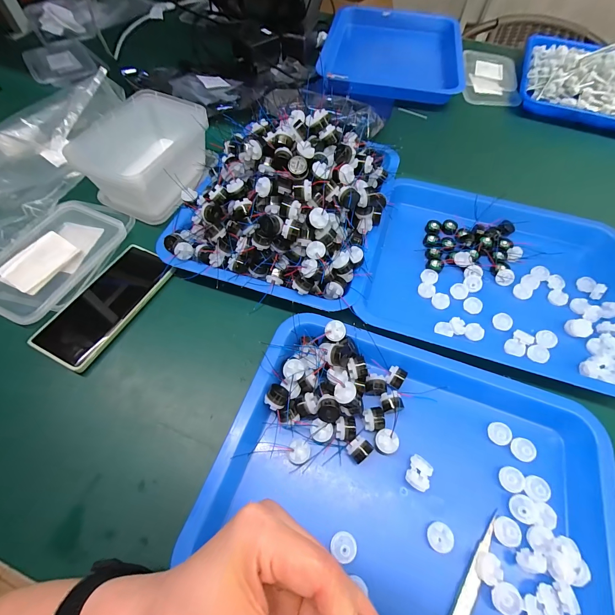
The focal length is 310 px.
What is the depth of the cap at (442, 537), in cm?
26.7
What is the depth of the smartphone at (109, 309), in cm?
37.3
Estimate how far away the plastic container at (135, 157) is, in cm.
45.2
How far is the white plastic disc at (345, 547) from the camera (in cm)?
26.2
